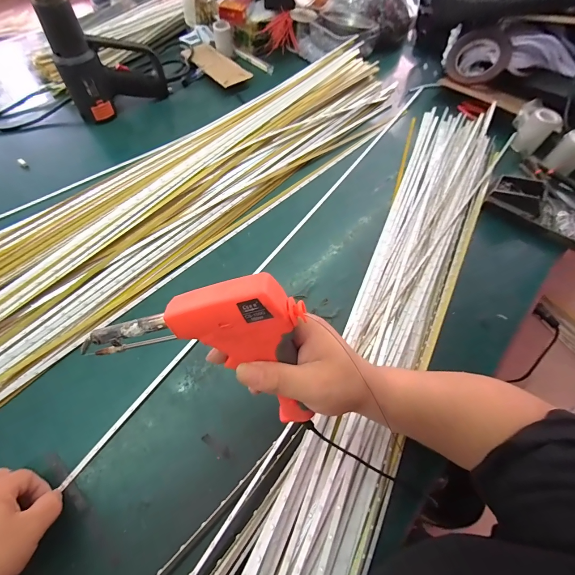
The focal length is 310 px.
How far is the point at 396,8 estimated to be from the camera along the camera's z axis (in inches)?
32.38

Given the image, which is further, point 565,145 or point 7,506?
point 565,145

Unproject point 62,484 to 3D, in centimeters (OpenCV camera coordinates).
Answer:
(-23.5, 20.7, 30.0)

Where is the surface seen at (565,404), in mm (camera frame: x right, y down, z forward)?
(1102, 470, 1294)

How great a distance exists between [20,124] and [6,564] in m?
0.735

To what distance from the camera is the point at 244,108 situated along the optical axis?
60.0cm

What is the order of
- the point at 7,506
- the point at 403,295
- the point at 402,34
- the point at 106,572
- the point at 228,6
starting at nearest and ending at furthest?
1. the point at 7,506
2. the point at 106,572
3. the point at 403,295
4. the point at 228,6
5. the point at 402,34

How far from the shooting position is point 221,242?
483 millimetres

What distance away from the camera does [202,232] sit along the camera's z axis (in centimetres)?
47.9

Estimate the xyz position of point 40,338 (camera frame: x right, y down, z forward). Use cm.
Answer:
(-31.3, 6.4, 36.8)

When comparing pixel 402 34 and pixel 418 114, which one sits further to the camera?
pixel 402 34

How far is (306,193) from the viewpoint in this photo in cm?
55.8

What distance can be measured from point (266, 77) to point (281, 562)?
88.3 cm

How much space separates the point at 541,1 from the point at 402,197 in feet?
1.964

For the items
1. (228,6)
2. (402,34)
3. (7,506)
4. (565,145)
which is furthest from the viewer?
(402,34)

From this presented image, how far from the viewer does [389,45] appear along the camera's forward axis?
0.883 meters

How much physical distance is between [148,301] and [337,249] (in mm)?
295

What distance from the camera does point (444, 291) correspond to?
0.467 meters

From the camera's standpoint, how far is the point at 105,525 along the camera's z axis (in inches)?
11.45

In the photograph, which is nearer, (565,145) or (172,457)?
(172,457)

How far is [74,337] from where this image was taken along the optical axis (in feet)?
1.253

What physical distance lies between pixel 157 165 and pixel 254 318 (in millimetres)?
413

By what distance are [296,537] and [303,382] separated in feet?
0.576
